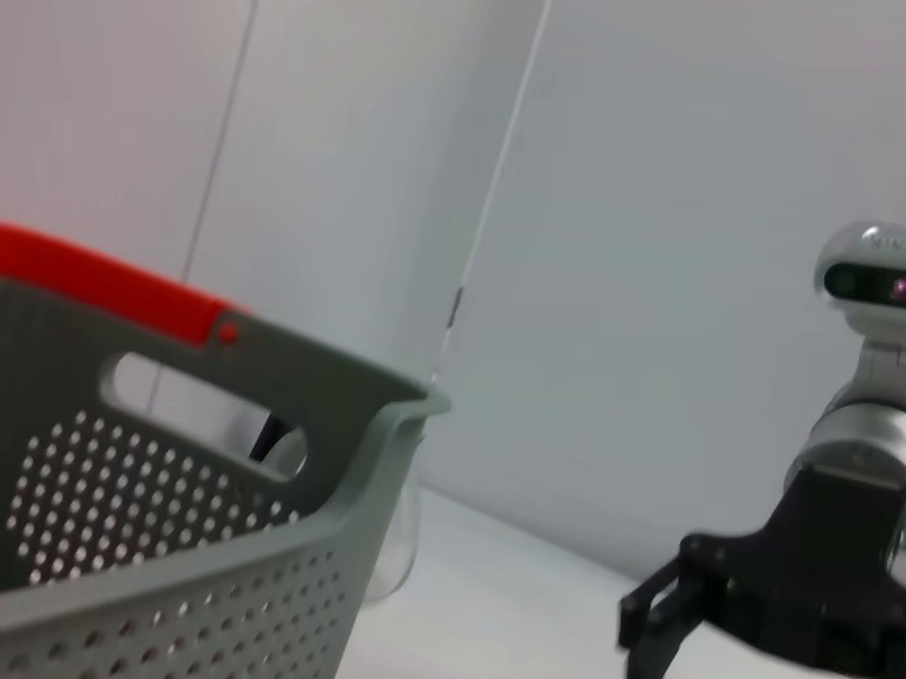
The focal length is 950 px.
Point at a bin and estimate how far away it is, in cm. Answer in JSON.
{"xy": [187, 516], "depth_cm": 42.4}
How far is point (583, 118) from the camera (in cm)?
87.7
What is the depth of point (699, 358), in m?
0.85
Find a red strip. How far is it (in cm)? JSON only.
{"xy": [110, 283], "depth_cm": 43.6}
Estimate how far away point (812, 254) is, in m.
0.82
